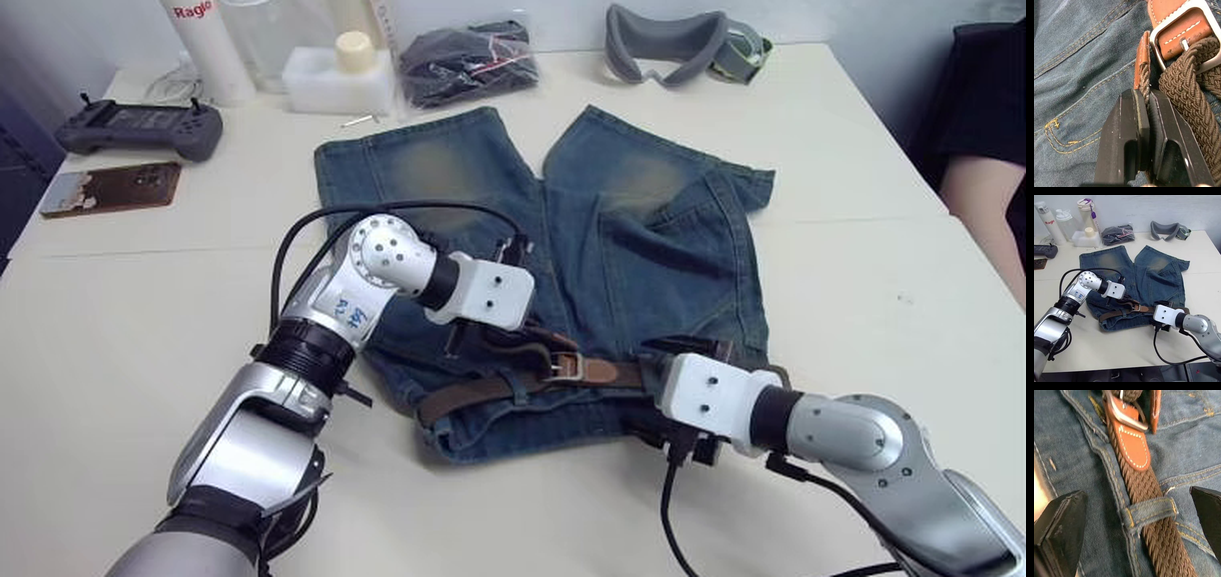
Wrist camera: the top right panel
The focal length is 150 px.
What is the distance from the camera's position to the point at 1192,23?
91 millimetres

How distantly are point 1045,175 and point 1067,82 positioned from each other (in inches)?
3.33

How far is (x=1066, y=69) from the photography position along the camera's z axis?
15.6 centimetres

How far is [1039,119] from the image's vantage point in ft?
0.50

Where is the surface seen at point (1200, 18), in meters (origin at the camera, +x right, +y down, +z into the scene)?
(0.043, -0.044, 0.089)

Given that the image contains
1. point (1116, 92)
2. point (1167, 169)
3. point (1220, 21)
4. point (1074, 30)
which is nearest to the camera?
point (1167, 169)

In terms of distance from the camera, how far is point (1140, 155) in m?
0.06

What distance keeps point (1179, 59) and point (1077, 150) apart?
103 mm

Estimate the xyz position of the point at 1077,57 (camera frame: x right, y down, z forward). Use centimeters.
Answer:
(-5.1, -3.7, 15.4)

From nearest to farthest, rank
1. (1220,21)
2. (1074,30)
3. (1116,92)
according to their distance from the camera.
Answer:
(1220,21), (1116,92), (1074,30)

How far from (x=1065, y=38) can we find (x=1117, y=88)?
0.10 m

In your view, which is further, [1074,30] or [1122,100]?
[1074,30]

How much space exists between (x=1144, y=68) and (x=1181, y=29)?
0.123 ft

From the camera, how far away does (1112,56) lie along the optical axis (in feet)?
0.42

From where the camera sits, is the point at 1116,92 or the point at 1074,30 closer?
the point at 1116,92

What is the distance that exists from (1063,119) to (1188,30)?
0.12 metres

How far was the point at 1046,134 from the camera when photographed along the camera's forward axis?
0.467 ft

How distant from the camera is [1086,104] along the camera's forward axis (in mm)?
130

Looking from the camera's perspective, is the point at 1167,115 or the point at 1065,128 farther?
the point at 1065,128

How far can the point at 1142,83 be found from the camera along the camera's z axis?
0.08m

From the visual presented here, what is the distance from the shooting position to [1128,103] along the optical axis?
0.07 metres

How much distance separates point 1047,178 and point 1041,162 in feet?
0.05

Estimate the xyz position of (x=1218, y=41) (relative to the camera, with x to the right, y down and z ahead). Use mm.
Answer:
(51, -29, 84)
